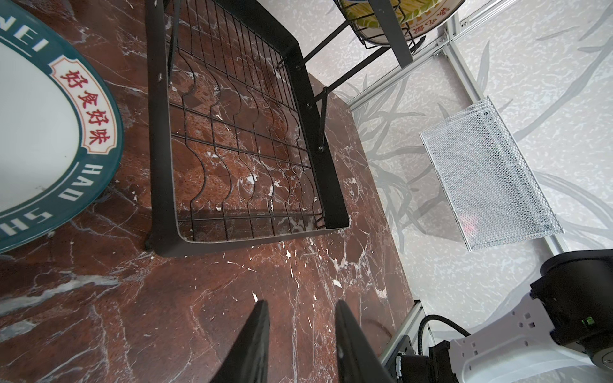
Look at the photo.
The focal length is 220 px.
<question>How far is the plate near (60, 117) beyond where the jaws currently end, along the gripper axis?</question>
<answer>Along the tool axis, the plate near (60, 117) sits beyond the tool tip by 126 millimetres.</answer>
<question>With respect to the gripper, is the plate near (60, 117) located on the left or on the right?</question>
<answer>Relative to my fingers, the plate near (60, 117) is on my left.</answer>
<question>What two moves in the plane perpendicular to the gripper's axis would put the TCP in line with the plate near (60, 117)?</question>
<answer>The sideways and vertical offset from the gripper's axis to the plate near (60, 117) is 207 millimetres left and 58 millimetres up.</answer>
